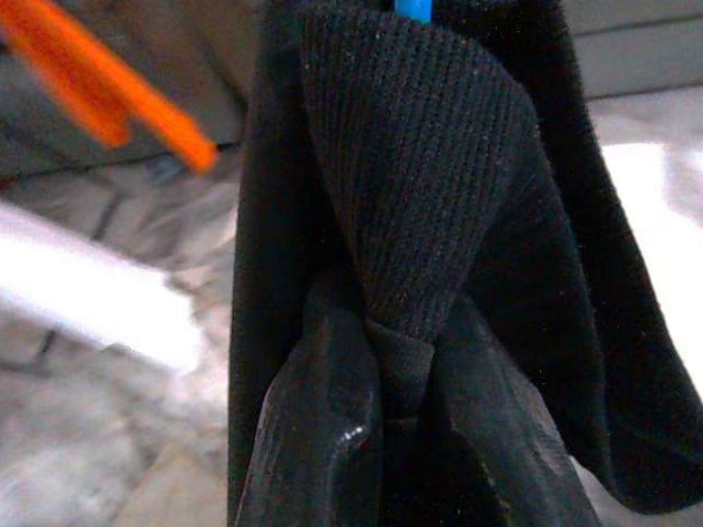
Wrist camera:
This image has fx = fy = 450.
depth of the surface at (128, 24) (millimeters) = 895
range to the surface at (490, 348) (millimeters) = 64
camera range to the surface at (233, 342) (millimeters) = 94
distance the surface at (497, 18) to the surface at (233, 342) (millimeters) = 80
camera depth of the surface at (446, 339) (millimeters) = 65
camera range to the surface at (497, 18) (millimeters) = 77
